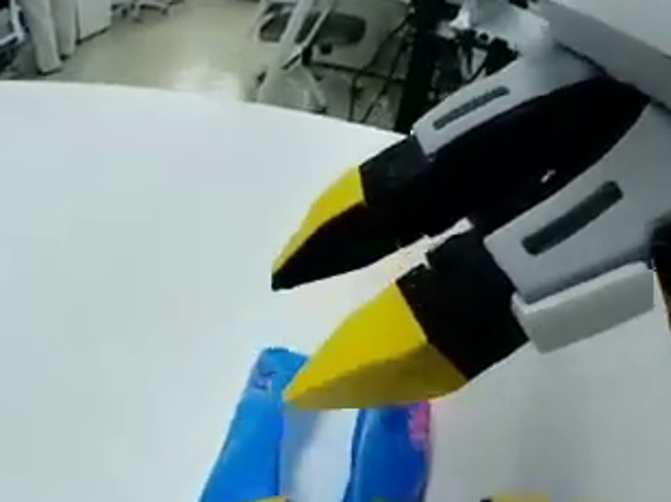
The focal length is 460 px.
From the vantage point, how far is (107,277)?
318 millimetres

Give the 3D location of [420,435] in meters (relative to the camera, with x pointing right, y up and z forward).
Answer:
(0.041, -0.092, 0.214)

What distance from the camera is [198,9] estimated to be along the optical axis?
12.308 ft

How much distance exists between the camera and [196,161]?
1.424ft

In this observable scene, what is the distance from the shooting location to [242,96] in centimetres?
232.5

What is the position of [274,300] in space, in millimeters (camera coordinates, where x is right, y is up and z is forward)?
(-42, -34, 314)

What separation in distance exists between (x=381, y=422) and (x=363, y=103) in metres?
2.17

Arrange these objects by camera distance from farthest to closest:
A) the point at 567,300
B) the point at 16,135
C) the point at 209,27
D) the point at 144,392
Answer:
1. the point at 209,27
2. the point at 16,135
3. the point at 144,392
4. the point at 567,300

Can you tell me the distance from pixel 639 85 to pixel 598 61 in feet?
0.06

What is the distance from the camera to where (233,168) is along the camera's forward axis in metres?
0.43

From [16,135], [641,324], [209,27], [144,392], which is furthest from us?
[209,27]

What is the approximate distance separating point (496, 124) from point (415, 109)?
2.149 ft

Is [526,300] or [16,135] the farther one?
[16,135]

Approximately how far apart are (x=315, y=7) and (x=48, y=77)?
6.644ft

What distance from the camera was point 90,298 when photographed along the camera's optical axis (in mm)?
302

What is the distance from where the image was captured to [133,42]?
9.939 ft

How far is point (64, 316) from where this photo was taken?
288 millimetres

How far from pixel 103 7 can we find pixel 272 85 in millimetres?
2403

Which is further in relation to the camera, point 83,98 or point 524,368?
point 83,98

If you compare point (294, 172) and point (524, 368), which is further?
point (294, 172)

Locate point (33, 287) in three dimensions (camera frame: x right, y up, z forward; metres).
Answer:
(-0.239, -0.022, 0.304)

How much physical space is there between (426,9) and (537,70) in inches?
24.50

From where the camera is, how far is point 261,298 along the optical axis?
0.31m
